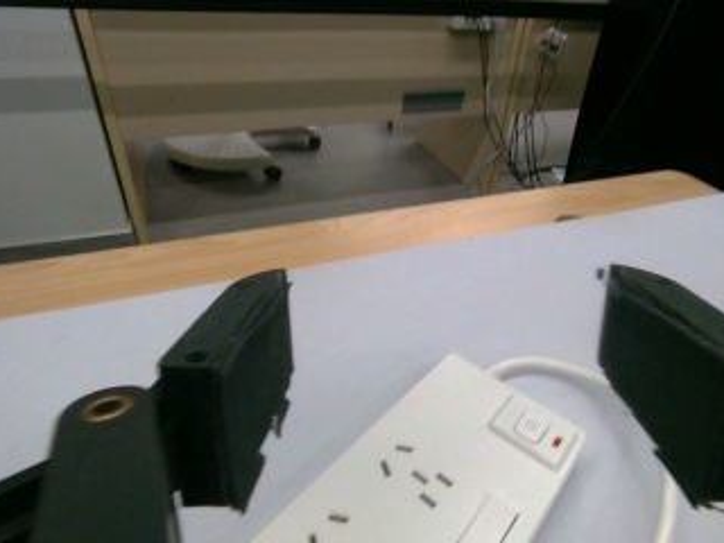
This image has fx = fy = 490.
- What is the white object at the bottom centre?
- a power strip
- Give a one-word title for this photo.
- Workspace
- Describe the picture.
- A robot gripper's two black fingers are above a pale desk with a white power strip on it, with office furniture and cables in the background.
- From where the camera stands, is point (x=650, y=415) or the strip located at (x=426, y=476) closer?
- point (x=650, y=415)
